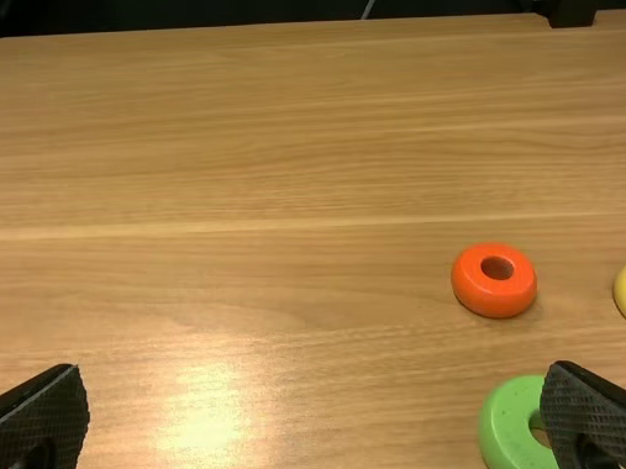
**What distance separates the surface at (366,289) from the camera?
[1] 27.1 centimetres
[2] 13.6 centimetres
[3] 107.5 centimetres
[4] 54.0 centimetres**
[1]

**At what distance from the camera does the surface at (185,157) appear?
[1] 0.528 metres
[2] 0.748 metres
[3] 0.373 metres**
[3]

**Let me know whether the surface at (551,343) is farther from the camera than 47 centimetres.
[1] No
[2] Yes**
[1]

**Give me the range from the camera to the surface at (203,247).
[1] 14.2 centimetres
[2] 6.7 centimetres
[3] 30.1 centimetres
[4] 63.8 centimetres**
[3]

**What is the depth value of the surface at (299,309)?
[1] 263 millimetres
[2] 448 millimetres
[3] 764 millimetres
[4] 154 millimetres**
[1]

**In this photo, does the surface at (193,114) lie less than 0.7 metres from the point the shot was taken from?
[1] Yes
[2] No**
[1]

